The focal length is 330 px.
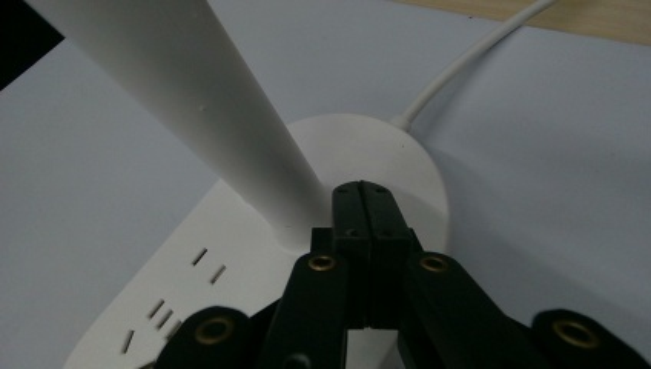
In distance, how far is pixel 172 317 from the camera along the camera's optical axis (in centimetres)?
12.3

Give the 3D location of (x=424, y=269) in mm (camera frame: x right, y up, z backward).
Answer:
(20, -17, -67)

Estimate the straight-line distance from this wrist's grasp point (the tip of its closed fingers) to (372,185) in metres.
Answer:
0.014

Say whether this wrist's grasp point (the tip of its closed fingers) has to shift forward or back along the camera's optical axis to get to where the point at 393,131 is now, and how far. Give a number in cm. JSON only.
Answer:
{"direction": "forward", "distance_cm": 2.3}

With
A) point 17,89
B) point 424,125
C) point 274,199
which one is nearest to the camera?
point 274,199

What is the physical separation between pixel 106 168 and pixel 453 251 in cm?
23.3

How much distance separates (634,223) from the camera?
0.118m

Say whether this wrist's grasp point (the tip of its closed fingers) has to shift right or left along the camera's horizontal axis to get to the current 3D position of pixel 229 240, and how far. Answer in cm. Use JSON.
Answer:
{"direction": "left", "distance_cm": 4.6}

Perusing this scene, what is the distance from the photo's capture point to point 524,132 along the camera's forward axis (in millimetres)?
148

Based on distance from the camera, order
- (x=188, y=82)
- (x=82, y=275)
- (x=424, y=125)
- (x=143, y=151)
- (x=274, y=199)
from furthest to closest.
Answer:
(x=143, y=151) > (x=82, y=275) > (x=424, y=125) > (x=274, y=199) > (x=188, y=82)

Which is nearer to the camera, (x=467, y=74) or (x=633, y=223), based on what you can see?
(x=633, y=223)

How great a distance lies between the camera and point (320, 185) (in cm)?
9.1

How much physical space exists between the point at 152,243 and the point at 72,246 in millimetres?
65

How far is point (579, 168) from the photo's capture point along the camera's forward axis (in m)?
0.133

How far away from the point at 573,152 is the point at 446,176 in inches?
2.00

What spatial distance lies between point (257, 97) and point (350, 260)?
4.1cm

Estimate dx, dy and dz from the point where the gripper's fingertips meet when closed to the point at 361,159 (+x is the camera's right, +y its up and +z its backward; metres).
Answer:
(0.006, 0.016, -0.020)

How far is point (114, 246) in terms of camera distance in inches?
7.64

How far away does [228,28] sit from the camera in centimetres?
27.6

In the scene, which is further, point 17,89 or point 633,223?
point 17,89

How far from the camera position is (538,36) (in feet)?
0.563

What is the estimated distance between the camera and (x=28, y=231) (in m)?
0.228

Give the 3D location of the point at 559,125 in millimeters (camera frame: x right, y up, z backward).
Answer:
(102, 26, -144)

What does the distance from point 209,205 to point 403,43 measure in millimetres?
146

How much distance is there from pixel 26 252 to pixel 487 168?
0.281 metres

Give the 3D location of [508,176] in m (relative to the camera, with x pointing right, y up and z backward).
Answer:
(0.078, 0.003, -0.141)

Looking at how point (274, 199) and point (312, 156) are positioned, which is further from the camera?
point (312, 156)
